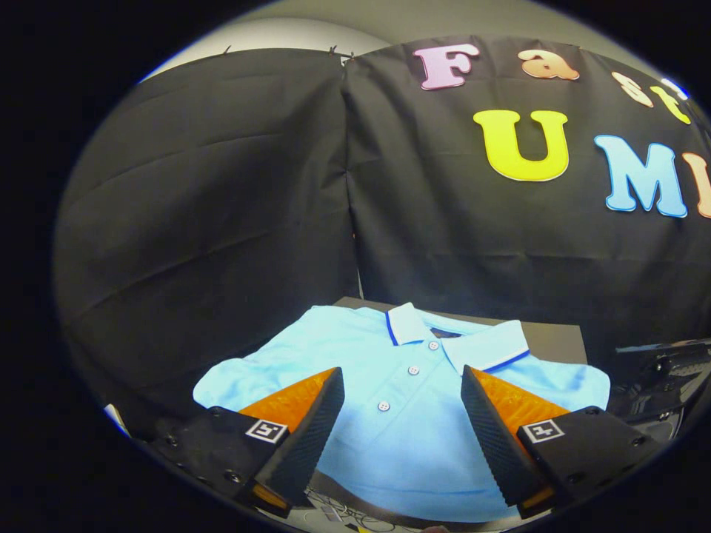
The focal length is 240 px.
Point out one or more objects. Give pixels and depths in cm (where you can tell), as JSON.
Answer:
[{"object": "polo shirt", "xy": [403, 414], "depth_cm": 14.6}, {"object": "pale room wall", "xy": [284, 33]}, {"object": "black cloth wall", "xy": [224, 184], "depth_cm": 53.8}, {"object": "small dark table", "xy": [554, 343], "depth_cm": 18.9}]

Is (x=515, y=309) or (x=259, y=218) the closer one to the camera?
(x=259, y=218)

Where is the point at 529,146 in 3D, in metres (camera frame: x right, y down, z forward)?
(0.522, -0.462, 0.532)

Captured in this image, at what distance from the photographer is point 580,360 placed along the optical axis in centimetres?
14.7

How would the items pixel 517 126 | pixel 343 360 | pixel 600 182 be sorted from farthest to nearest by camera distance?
pixel 517 126
pixel 600 182
pixel 343 360

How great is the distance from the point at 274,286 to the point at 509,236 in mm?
755

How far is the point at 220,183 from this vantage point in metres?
0.53

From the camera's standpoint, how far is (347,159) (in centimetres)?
77.7

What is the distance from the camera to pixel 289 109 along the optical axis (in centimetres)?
60.1

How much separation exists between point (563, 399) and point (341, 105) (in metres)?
1.04

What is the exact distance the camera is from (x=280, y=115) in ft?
1.92

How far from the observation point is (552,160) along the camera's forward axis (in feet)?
1.64

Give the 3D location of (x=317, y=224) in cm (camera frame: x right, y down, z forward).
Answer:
(-12.4, -15.0, 75.0)

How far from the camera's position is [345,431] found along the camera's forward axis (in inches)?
5.50

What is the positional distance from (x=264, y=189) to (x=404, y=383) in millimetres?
643

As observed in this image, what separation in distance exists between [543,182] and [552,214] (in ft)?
0.40

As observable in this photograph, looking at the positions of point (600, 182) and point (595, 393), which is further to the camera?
point (600, 182)

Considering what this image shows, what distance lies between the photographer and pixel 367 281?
3.059ft
